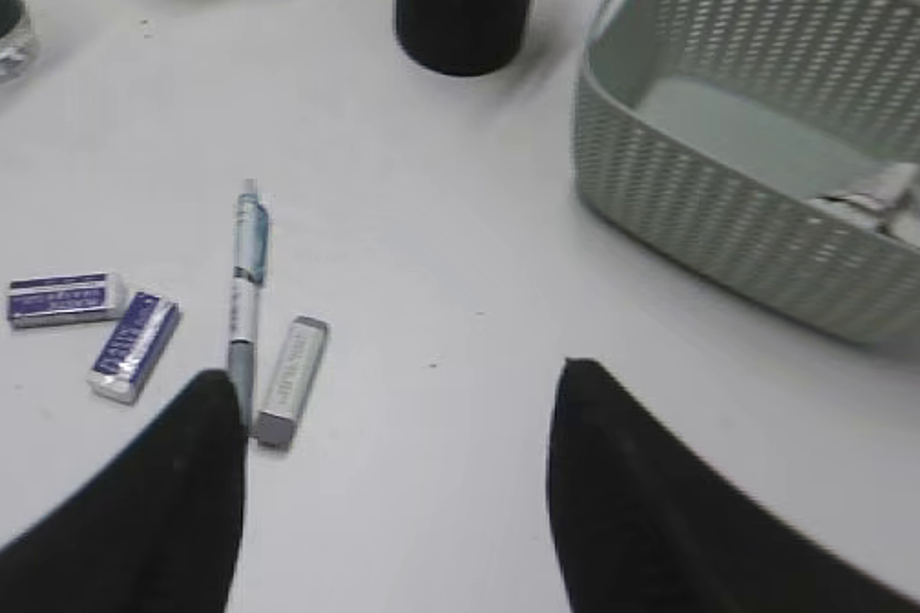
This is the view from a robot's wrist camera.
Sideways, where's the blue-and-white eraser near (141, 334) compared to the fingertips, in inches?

Left: 4.3in

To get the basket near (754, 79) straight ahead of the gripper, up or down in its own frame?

Down

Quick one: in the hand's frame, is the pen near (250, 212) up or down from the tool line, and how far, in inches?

Down: 3.6in

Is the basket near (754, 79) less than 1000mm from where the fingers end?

Yes

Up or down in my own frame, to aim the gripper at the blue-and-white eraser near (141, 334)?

Down

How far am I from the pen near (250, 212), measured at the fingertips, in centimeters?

~32.9cm

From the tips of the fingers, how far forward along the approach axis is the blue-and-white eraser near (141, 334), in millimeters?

~241mm

